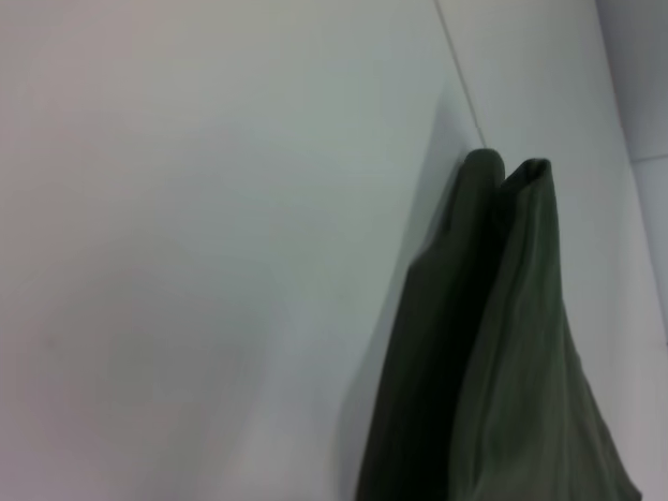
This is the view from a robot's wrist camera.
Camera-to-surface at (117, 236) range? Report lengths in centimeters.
13.5
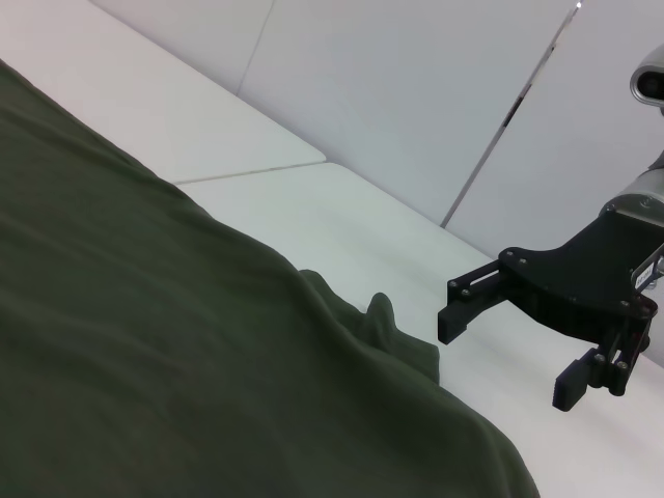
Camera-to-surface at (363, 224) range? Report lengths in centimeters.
75.7
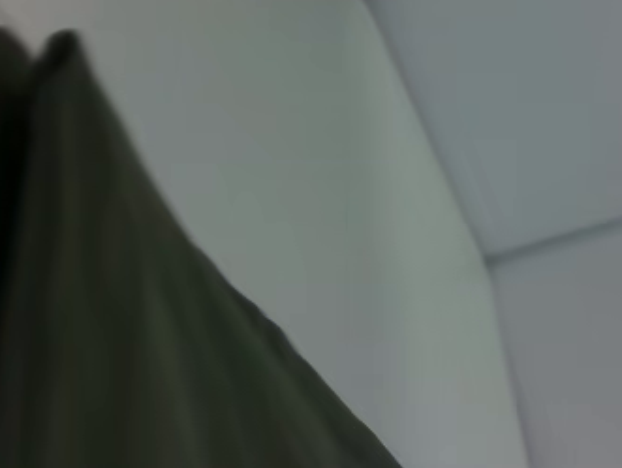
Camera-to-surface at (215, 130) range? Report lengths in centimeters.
51.7
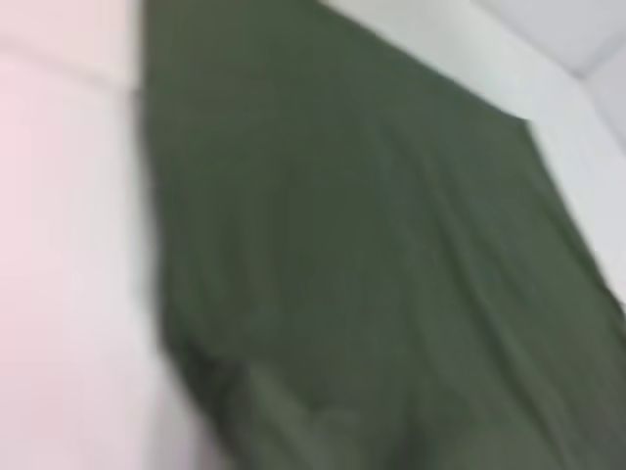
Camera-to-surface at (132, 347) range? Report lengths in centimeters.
25.1
